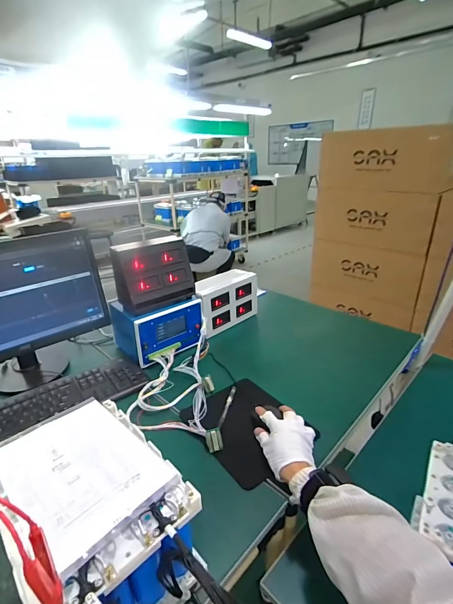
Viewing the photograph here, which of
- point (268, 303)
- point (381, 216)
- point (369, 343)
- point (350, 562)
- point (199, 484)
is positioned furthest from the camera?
point (381, 216)

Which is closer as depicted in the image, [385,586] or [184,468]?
[385,586]

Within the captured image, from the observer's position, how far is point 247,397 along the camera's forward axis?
2.396ft

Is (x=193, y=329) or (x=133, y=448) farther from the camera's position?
(x=193, y=329)

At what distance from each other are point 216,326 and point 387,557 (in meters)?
0.699

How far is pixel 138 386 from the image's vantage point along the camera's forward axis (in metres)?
0.762

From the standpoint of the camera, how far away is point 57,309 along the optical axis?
842 mm

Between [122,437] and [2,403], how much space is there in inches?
17.48

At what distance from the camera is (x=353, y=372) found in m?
1.200

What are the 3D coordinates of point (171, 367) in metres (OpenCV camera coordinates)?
(-0.144, 0.170, 0.849)

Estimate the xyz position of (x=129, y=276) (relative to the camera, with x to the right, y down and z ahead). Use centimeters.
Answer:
(-23.8, -6.3, 80.0)

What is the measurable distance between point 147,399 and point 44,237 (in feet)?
1.520

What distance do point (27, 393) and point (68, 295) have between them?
0.832 ft

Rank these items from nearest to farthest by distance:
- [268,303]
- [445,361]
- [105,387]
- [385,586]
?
1. [385,586]
2. [105,387]
3. [445,361]
4. [268,303]

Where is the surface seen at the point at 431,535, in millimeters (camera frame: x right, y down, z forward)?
(245, 280, 389)

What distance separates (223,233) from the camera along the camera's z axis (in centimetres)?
290.8

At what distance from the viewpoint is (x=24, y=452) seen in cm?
42.5

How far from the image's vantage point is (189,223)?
9.053ft

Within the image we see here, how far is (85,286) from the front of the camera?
2.866 feet

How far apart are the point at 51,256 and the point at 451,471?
91.2cm

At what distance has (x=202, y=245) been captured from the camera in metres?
2.744

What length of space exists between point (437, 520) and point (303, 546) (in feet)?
0.688
